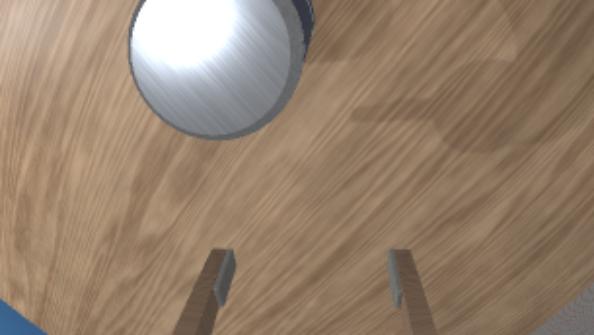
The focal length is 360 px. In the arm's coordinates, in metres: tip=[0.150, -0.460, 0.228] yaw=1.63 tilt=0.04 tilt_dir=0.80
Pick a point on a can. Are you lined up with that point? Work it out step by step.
Can: pixel (219, 45)
Going straight down, the gripper lands at: (317, 116)
Error right in the image ~ -0.028 m
Error up in the image ~ 0.072 m
Image right, in the arm's axes = (cos(yaw), sin(yaw)) = (cos(1.63), sin(1.63)) = (-0.059, 0.998)
Image up, in the arm's axes = (-sin(yaw), cos(yaw)) = (-0.998, -0.059)
Move = error right * image right + error up * image up = -0.028 * (-0.059, 0.998) + 0.072 * (-0.998, -0.059) = (-0.070, -0.032) m
Goal = tip + move = (0.150, -0.460) + (-0.070, -0.032) = (0.080, -0.492) m
Distance to move = sqrt((-0.070)**2 + (-0.032)**2) = 0.077 m
Lined up (within 0.02 m)? 0.077 >= 0.02, so no
